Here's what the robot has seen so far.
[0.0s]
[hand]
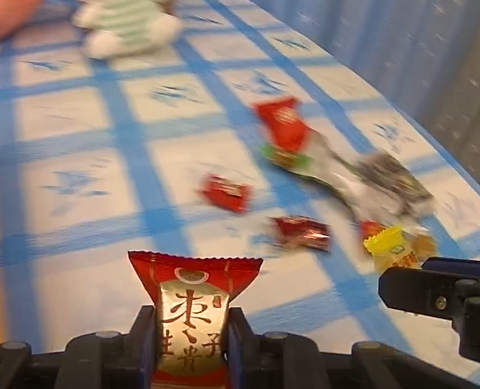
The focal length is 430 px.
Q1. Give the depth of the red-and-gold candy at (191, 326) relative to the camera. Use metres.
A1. 0.136

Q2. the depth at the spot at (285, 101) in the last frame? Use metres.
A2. 0.436

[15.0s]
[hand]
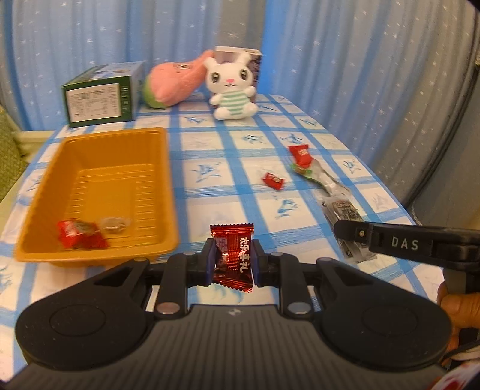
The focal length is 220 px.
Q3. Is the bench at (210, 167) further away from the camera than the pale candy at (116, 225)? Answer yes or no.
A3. yes

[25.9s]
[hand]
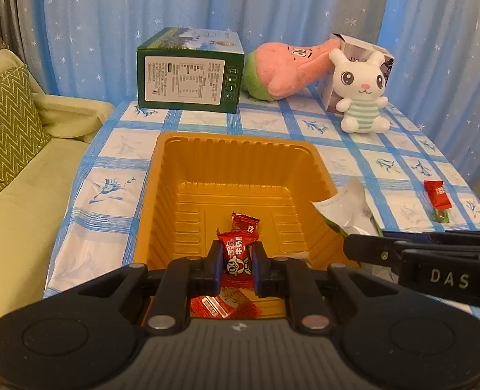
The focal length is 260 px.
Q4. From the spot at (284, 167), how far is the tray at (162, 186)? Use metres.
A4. 0.177

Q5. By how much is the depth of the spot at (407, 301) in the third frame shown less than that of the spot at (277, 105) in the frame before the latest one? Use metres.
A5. 0.687

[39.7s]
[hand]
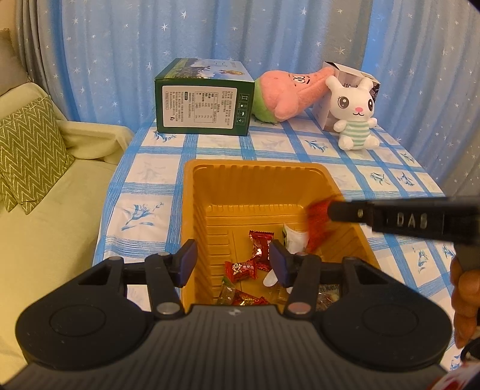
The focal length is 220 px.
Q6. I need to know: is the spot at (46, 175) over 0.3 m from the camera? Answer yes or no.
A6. yes

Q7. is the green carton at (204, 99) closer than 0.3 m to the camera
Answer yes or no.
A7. no

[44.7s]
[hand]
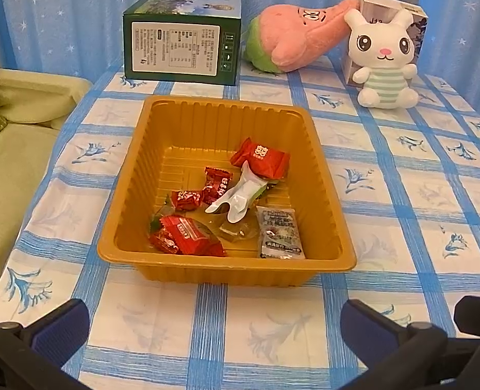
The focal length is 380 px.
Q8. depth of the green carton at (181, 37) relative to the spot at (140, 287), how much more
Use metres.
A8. 0.274

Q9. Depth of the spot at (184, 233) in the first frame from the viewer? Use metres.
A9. 0.327

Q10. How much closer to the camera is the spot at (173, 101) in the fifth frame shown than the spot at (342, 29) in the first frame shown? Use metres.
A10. 0.374

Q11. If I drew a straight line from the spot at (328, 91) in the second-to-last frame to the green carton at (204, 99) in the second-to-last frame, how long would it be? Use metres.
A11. 0.325

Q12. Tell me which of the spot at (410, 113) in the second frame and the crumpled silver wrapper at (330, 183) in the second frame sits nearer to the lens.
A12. crumpled silver wrapper at (330, 183) in the second frame

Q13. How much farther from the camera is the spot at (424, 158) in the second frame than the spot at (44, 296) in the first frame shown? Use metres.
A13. 0.665

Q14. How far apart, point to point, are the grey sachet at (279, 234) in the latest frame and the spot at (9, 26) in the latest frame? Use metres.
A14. 1.297

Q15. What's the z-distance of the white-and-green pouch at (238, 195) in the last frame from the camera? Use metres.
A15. 0.419

